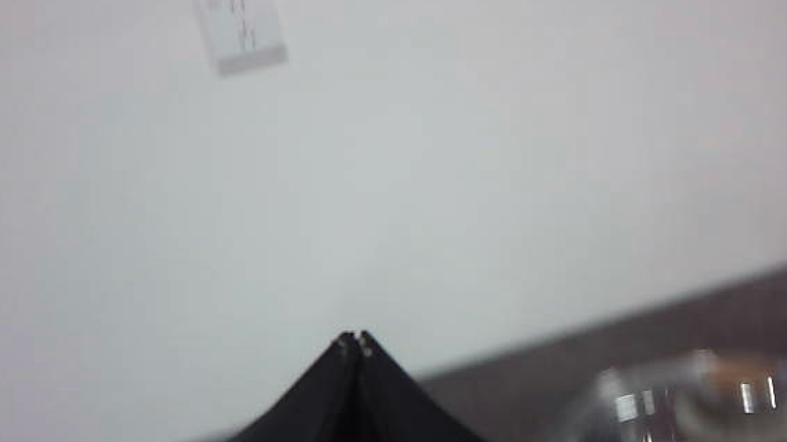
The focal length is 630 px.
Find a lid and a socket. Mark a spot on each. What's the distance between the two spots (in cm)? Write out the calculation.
Lid: pixel (677, 424), depth: about 37.3 cm
Socket: pixel (241, 29), depth: about 73.0 cm
Offset in the image plane: about 47.2 cm
Depth offset = 73.0 - 37.3 = 35.7 cm
Straight-line distance = sqrt(offset in the image plane^2 + depth offset^2) = sqrt(47.2^2 + 35.7^2) = 59.2 cm
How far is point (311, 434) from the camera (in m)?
0.089
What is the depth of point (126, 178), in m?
0.739
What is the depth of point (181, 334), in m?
0.788
